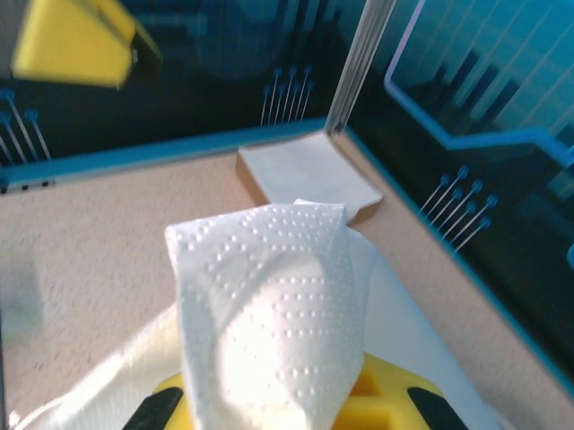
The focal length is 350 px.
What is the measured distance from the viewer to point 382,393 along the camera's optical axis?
0.060 metres

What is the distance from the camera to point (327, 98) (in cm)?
85.6

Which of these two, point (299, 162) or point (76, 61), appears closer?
point (76, 61)

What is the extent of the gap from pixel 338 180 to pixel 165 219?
319 millimetres

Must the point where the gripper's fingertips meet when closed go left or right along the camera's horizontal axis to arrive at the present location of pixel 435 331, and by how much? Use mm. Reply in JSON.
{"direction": "right", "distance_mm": 239}

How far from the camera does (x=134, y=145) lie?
699 mm

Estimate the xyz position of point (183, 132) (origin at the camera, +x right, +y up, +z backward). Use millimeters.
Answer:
(-218, 180, -730)

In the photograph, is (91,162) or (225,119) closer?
(91,162)

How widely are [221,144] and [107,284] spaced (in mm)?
381

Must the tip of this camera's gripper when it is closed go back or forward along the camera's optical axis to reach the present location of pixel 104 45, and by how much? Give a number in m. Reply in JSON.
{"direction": "forward", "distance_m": 0.043}

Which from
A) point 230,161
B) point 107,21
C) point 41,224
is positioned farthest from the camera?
point 230,161

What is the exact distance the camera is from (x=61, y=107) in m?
0.576

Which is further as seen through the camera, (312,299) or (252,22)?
(252,22)

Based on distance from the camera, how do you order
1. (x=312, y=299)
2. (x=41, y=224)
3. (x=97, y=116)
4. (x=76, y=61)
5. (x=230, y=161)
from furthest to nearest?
(x=230, y=161), (x=97, y=116), (x=41, y=224), (x=76, y=61), (x=312, y=299)

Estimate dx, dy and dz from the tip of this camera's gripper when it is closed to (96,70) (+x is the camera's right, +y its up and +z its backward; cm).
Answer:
(-7.8, 9.4, -4.6)

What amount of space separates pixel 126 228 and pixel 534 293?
690 millimetres

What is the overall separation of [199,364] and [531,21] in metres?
0.648

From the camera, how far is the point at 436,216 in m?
0.728

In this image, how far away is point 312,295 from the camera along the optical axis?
0.062 meters

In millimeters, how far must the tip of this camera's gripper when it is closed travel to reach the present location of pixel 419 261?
615

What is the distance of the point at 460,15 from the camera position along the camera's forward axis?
0.582 meters

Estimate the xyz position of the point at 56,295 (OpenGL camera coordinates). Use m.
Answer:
(-0.321, -0.106, -0.481)

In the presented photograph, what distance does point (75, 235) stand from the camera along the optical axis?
543mm

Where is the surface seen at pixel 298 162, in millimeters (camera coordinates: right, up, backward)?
(19, 107, -669)

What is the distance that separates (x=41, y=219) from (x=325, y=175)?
47.9cm

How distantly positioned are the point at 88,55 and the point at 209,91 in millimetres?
588

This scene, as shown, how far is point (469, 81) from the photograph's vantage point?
23.55 inches
